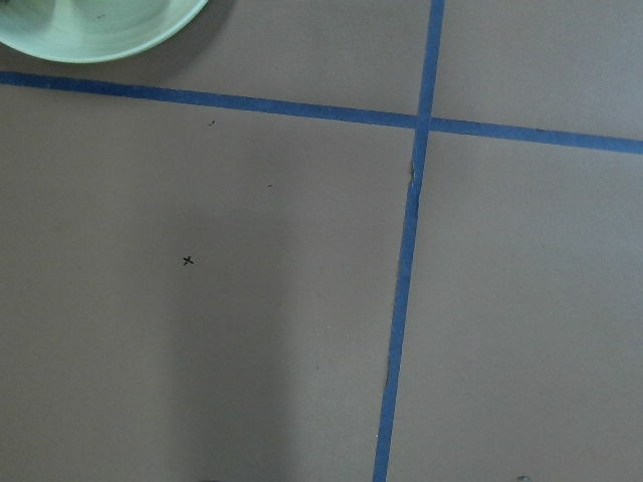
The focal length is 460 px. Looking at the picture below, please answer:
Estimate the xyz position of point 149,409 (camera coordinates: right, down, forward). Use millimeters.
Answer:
(-134, 132, 359)

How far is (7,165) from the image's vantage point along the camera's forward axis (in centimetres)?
35.8

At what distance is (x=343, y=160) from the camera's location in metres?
0.35

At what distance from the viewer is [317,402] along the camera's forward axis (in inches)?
14.03

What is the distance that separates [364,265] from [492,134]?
0.14 metres

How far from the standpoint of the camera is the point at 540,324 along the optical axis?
1.151 ft

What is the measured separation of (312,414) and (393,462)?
0.235 feet

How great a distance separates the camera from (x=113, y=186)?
1.168 feet

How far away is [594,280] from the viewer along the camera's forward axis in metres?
0.35

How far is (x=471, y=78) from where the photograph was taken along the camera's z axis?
347 mm

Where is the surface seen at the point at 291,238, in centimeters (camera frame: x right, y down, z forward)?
(-2.4, -0.1, 35.4)

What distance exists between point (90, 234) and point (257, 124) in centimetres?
15.4

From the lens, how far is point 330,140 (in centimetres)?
35.1

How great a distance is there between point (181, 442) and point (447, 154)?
0.987 feet

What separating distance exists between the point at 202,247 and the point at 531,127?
265 millimetres

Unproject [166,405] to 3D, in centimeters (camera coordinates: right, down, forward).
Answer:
(-12.1, 12.8, 35.9)

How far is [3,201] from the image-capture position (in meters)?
0.36

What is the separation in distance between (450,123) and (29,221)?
0.33 metres
